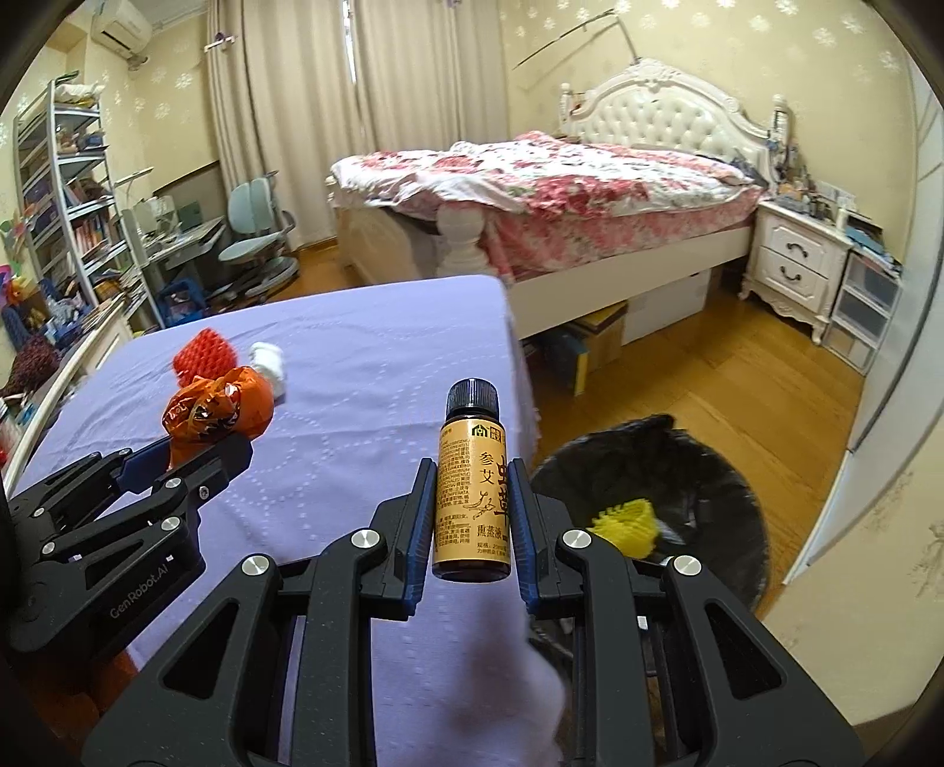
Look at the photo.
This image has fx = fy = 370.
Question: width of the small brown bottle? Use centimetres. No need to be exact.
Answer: Approximately 2 cm.

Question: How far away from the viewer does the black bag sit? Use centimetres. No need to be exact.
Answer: Approximately 35 cm.

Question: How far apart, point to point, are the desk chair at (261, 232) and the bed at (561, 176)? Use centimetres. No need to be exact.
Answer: Approximately 220 cm.

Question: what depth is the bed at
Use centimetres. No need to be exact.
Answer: Approximately 79 cm.

